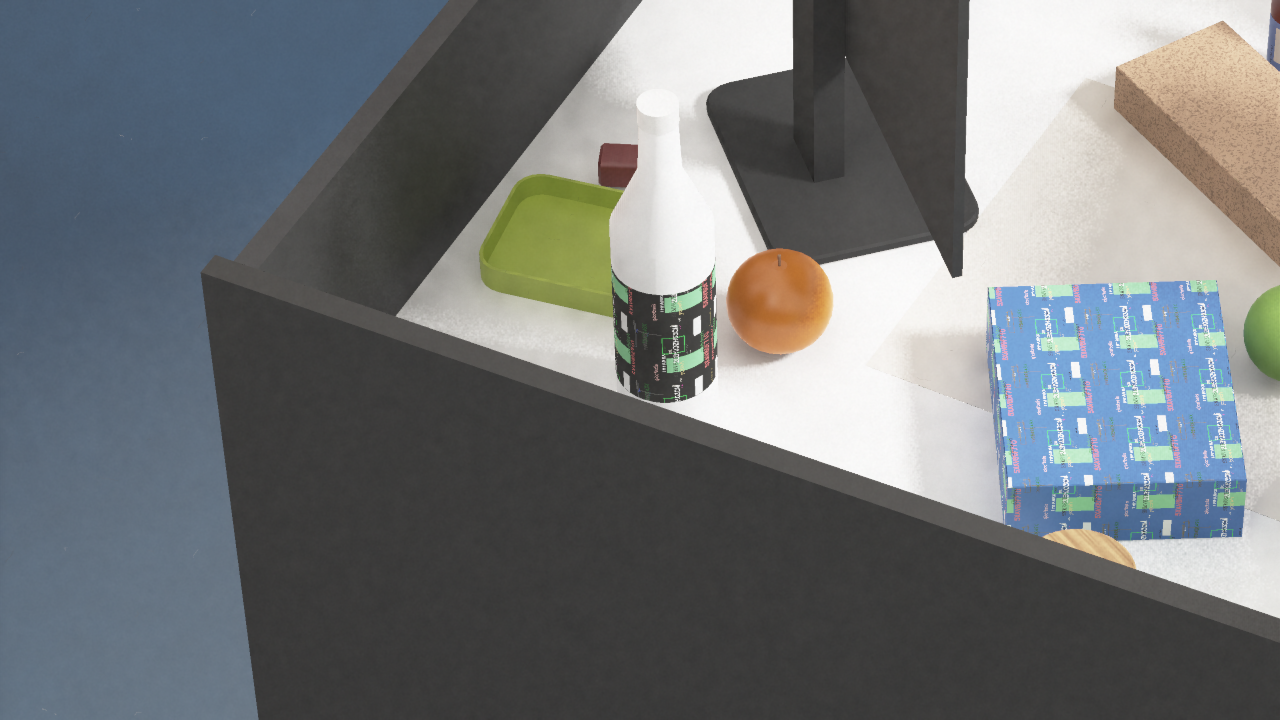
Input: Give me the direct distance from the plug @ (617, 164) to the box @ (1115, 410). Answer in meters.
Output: 0.49 m
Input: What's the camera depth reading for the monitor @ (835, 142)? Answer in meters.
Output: 3.65 m
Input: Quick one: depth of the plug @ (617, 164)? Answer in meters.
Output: 3.68 m
